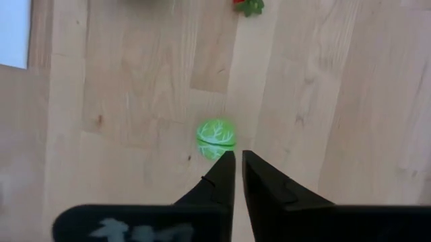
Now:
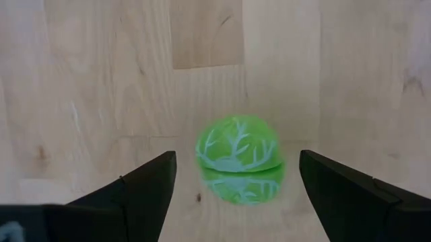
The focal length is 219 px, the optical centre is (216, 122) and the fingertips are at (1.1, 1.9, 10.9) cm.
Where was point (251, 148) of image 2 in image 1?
[222, 134]
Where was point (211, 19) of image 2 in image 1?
[214, 68]
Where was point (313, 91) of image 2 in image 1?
[256, 114]
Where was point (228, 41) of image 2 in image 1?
[220, 81]
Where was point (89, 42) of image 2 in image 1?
[146, 63]
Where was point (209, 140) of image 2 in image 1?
[205, 127]
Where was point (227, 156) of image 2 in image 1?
[212, 135]
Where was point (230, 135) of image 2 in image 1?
[214, 127]
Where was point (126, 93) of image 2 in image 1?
[161, 95]
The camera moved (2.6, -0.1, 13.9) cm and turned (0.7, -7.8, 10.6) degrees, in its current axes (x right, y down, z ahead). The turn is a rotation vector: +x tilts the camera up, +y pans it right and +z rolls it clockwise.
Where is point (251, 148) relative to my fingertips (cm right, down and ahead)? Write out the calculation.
Match in image 1: (222, 134)
Lens distortion: small
Without the rotation = (222, 134) rotated by (-0.7, 7.8, -10.6) degrees = (254, 133)
Disparity in y = 133 - 148 = -15 px
Pixels from centre = 133 - 122 = 11 px
Depth = (focal length · move down - pixels from centre · move ahead) / disparity = (219 · (-0.1) - 11 · 13.9) / (-15) = (-21.9 - 152.9) / (-15) = -174.8 / (-15) = 11.7 cm
Right of the camera = (x - centre x) · depth / focal length = (251 - 216) · 11.7 / 219 = 1.9 cm
Down from the camera = (y - centre y) · depth / focal length = (148 - 122) · 11.7 / 219 = 1.4 cm
Offset = (right, down, depth) - fingertips = (1.9, 1.4, 11.7) - (1.1, 1.9, 10.9) = (0.8, -0.5, 0.8) cm
Between the fingers? maybe
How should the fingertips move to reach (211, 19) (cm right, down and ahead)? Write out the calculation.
Match in image 1: (214, 68)
Lens distortion: small
Without the rotation = (214, 68) rotated by (-0.7, 7.8, -10.6) degrees = (234, 69)
Disparity in y = 69 - 19 = 50 px
Pixels from centre = 69 - 122 = -53 px
Depth = (focal length · move down - pixels from centre · move ahead) / disparity = (219 · (-0.1) - (-53) · 13.9) / 50 = (-21.9 - (-736.7)) / 50 = 714.8 / 50 = 14.3 cm
Right of the camera = (x - centre x) · depth / focal length = (211 - 216) · 14.3 / 219 = -0.3 cm
Down from the camera = (y - centre y) · depth / focal length = (19 - 122) · 14.3 / 219 = -6.7 cm
Offset = (right, down, depth) - fingertips = (-0.3, -6.7, 14.3) - (1.1, 1.9, 10.9) = (-1.4, -8.6, 3.4) cm
Between the fingers? no
